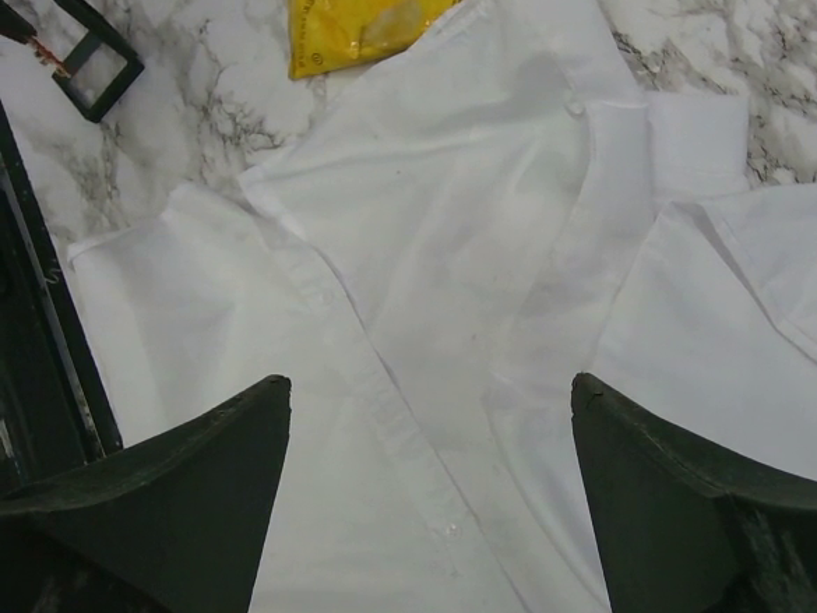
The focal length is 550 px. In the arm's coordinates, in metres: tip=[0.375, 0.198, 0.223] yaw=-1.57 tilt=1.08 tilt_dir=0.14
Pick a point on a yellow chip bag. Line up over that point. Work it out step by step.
Yellow chip bag: pixel (345, 20)
Going straight down, the gripper lands at: (512, 404)
Offset right in the image ≈ -0.118 m
Offset up in the image ≈ 0.283 m
Image right, in the arm's axes = (cos(yaw), sin(yaw)) = (cos(-1.57), sin(-1.57)) = (0.001, -1.000)
Image up, in the arm's axes = (-sin(yaw), cos(yaw)) = (1.000, 0.001)
Move = offset right * image right + offset up * image up = -0.118 * (0.001, -1.000) + 0.283 * (1.000, 0.001) = (0.283, 0.118) m
New position = tip + move = (0.375, 0.198) + (0.283, 0.118) = (0.658, 0.316) m
Distance to move = sqrt(0.283^2 + 0.118^2) = 0.307 m
Lined up already (within 0.02 m)? 0.307 >= 0.02, so no
